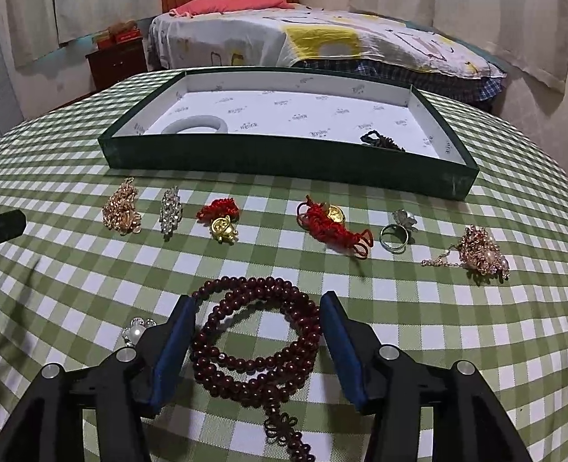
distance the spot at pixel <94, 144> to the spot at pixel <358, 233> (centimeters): 31
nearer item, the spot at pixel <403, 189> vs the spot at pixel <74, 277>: spot at pixel <74, 277>
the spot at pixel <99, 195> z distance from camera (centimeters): 20
